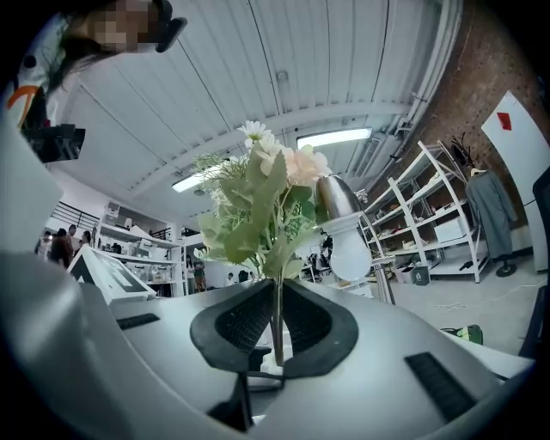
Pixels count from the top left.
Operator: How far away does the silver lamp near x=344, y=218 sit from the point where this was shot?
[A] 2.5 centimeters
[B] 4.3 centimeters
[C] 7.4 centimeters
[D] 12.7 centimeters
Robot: D
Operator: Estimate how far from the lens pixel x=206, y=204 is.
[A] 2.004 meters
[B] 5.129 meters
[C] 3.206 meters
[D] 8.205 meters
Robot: C
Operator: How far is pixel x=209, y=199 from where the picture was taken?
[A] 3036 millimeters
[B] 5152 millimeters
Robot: A
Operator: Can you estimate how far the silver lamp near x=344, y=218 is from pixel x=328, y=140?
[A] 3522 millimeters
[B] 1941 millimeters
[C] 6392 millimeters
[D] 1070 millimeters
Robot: B
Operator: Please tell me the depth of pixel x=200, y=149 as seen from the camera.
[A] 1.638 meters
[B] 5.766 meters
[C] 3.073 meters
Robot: A
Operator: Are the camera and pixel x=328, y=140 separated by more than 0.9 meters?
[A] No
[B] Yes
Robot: B
